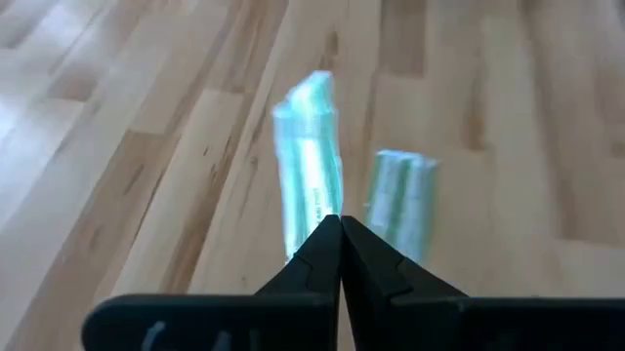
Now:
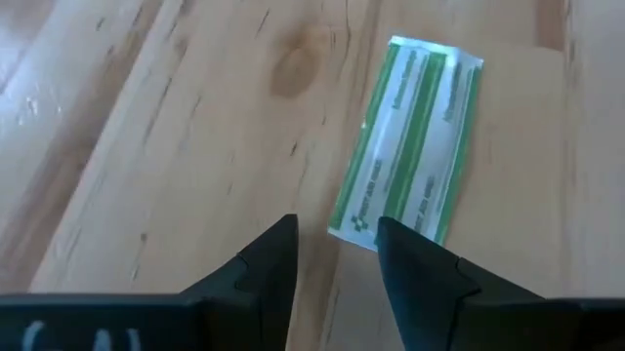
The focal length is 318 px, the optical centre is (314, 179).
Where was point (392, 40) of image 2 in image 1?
[379, 152]
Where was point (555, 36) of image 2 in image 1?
[478, 142]
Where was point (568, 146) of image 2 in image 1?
[491, 210]
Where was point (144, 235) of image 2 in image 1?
[243, 277]
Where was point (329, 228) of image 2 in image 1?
hidden
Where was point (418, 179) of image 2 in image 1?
[401, 235]
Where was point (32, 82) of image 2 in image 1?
[170, 188]
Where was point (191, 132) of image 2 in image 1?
[265, 214]
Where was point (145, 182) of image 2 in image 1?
[241, 245]
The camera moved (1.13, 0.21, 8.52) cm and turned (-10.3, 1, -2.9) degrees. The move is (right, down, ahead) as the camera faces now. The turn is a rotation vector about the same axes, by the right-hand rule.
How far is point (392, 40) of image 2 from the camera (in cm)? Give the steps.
In image 1: (379, 152)
Lens distortion: small
Corrected for the turn = (379, 152) rotated by (10.3, -1, 2.9) degrees = (378, 96)
Shift in y = 96 - 40 = 56 px
Pixels from centre = 96 - 179 = -83 px
Depth = (focal length * move down - pixels from centre * move ahead) / shift = (318 * 0.21 - (-83) * 8.52) / 56 = (66.78 - (-707.16)) / 56 = 773.94 / 56 = 13.8 cm
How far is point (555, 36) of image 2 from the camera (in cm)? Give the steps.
In image 1: (478, 142)
Lens distortion: small
Corrected for the turn = (478, 142) rotated by (10.3, -1, 2.9) degrees = (480, 91)
Shift in x = 480 - 555 = -75 px
Pixels from centre = 480 - 314 = 166 px
Depth = (focal length * move right - pixels from centre * move ahead) / shift = (318 * 1.13 - 166 * 8.52) / (-75) = (359.34 - 1414.32) / (-75) = -1054.98 / (-75) = 14.1 cm
